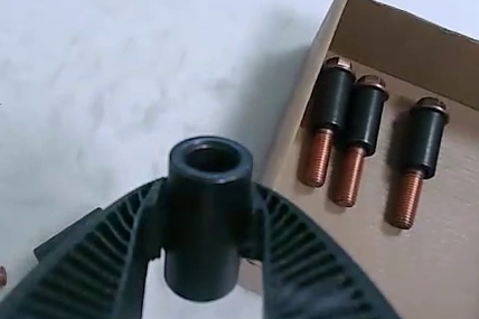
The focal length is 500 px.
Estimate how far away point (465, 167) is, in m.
0.276
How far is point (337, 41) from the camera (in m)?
0.291
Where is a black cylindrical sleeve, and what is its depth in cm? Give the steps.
Position in the image: (206, 249)
Endpoints: (206, 301), (217, 137)
Span in the image = √((217 - 206)² + (301 - 137)²) = 164 px
Physical span ≈ 4.2 cm
Depth = focal length · physical span / span in the image = 500 · 4.2 / 164 = 12.8 cm
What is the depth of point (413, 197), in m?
0.252
